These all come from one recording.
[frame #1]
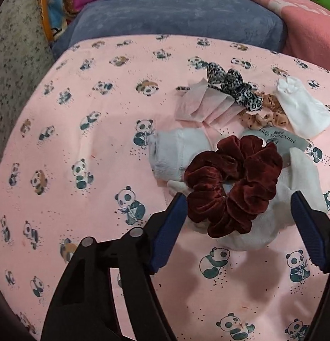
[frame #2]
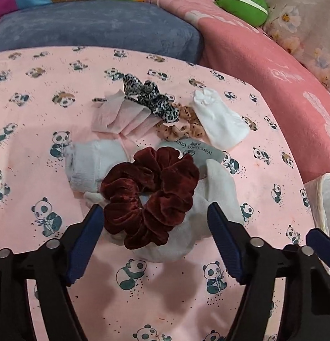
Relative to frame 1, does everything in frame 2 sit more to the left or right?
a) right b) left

b

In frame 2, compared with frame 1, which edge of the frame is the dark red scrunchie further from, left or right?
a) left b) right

b

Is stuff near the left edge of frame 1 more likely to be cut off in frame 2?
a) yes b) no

a

